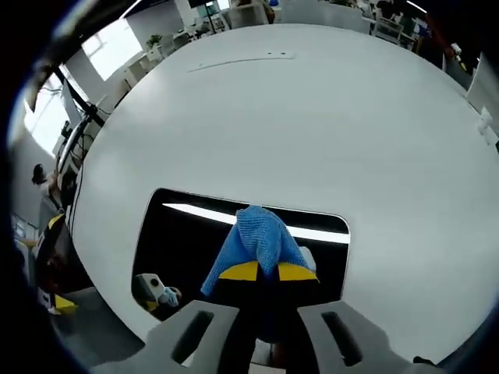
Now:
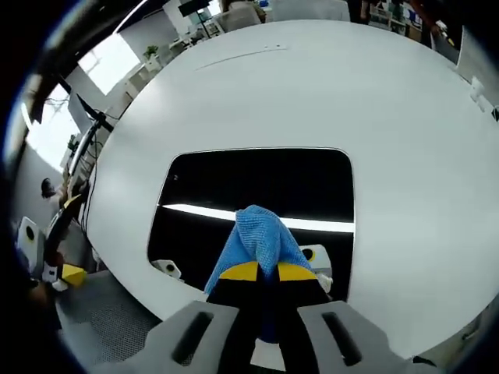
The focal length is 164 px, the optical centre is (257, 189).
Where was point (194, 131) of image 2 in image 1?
[180, 152]
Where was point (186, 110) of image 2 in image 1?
[175, 121]
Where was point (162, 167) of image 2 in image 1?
[145, 188]
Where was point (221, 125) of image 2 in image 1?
[208, 151]
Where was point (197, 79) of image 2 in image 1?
[192, 82]
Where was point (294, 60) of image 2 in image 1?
[299, 74]
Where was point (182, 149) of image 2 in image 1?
[166, 173]
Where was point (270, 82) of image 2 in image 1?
[269, 101]
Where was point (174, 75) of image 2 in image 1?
[170, 72]
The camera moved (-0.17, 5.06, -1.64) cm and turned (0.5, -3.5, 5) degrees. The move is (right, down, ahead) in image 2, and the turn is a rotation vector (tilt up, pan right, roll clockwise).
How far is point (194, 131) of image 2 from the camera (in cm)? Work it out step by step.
In image 1: (180, 152)
Lens distortion: too large to triangulate
Depth by eye ≈ 23.8 cm
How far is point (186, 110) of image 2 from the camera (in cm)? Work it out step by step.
In image 1: (175, 121)
Lens distortion: too large to triangulate
Depth by eye ≈ 28.0 cm
